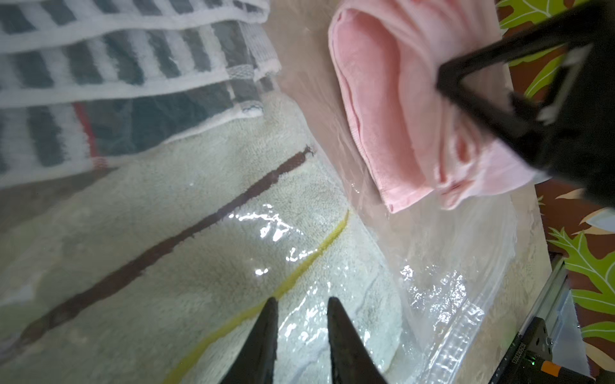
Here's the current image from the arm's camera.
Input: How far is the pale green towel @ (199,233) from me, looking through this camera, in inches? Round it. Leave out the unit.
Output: 4
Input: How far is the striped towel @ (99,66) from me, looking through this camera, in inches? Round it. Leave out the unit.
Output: 3
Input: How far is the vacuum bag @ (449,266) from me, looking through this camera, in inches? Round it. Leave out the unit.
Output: 10
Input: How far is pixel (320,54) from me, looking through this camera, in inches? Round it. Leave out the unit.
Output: 7
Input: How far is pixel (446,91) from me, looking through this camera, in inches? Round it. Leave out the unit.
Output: 6
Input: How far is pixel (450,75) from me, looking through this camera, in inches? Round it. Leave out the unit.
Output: 5
